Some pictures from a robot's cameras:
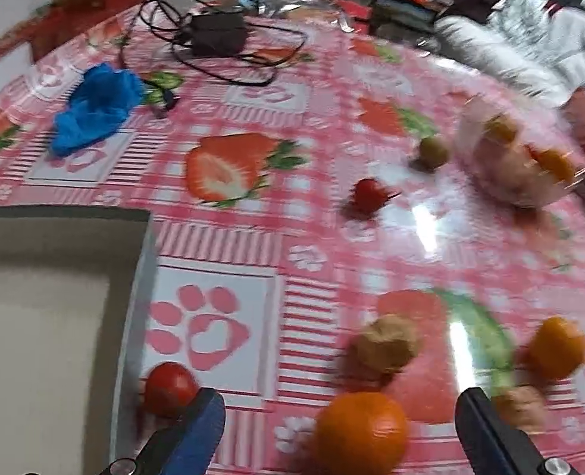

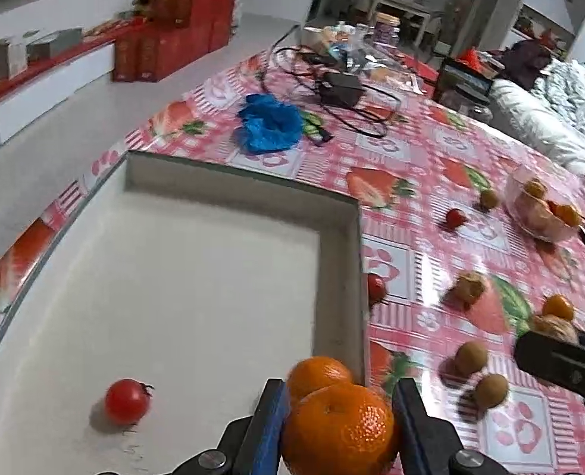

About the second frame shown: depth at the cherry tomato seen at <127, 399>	15.6 cm
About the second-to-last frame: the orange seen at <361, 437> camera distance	10.4 cm
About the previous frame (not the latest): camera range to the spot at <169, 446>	7.6 cm
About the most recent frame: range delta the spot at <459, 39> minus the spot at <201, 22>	248.3 cm
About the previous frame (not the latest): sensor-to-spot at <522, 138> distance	40.2 cm
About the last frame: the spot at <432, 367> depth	22.8 cm
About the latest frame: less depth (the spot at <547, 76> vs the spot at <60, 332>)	the spot at <60, 332>
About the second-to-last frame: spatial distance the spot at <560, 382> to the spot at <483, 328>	6.2 cm
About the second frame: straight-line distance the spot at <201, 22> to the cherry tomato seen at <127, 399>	259.8 cm
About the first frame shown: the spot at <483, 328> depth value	17.8 cm
